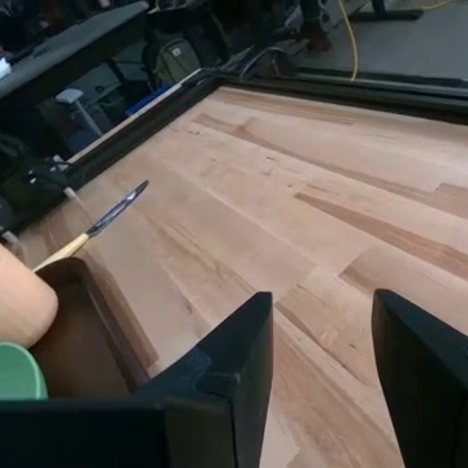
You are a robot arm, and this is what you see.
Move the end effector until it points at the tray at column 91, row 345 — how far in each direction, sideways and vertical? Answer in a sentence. To center the tray at column 91, row 345 on the tool axis, the gripper moves 174 mm left and 162 mm down.
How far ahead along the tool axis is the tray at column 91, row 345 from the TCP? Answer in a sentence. Along where the gripper points, the separation between its tips and the tray at column 91, row 345 is 211 mm.
